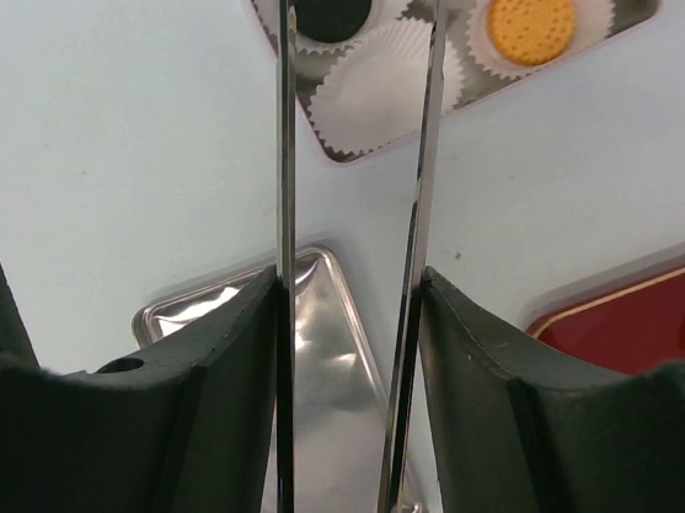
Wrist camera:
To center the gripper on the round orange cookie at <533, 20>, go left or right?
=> right
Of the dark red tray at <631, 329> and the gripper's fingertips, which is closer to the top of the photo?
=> the gripper's fingertips
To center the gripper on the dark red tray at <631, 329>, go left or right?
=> right
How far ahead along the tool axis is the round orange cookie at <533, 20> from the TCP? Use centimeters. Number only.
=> 17.1
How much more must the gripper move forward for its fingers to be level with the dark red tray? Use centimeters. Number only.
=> 5.7
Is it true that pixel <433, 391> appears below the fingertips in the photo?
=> yes
